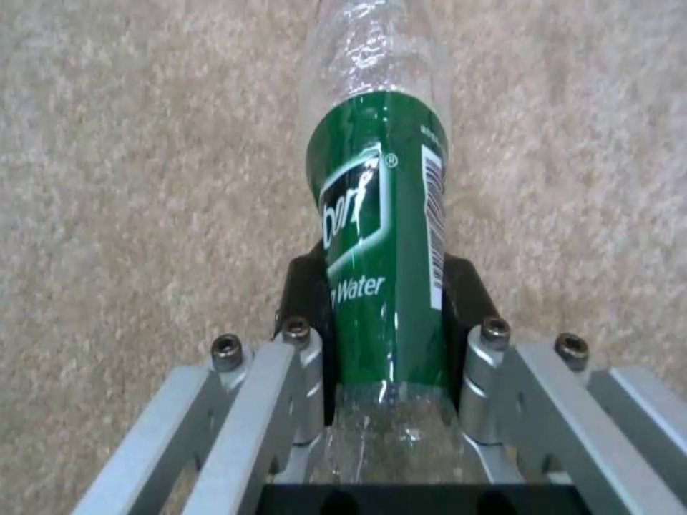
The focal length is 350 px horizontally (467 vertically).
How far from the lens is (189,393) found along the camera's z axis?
72 mm

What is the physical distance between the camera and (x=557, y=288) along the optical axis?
0.509 ft

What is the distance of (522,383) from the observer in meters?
0.076

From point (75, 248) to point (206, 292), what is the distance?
63 millimetres

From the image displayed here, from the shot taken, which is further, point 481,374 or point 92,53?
point 92,53

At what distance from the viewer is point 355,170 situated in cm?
10.6

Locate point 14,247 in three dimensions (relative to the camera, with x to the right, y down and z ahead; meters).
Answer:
(-0.147, -0.003, 0.155)

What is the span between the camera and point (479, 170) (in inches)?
6.93

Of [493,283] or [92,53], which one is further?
[92,53]

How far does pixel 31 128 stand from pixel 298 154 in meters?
0.137

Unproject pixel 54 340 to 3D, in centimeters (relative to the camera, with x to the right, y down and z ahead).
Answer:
(-11.8, 2.5, 14.2)

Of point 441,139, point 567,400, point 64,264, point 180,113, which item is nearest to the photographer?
point 567,400

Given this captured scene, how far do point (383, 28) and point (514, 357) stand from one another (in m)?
0.088

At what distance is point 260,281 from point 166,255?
0.044 meters

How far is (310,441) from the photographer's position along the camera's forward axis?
3.61 inches

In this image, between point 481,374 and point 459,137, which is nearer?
point 481,374

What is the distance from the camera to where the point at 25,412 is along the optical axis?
0.434ft

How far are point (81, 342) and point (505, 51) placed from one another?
0.239m

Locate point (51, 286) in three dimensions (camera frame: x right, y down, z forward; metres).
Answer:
(-0.126, 0.009, 0.149)

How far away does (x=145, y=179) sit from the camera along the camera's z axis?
0.550ft

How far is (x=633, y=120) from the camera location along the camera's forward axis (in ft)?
0.611

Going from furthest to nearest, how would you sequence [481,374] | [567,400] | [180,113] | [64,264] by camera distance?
[180,113], [64,264], [481,374], [567,400]

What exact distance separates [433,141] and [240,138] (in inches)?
4.15
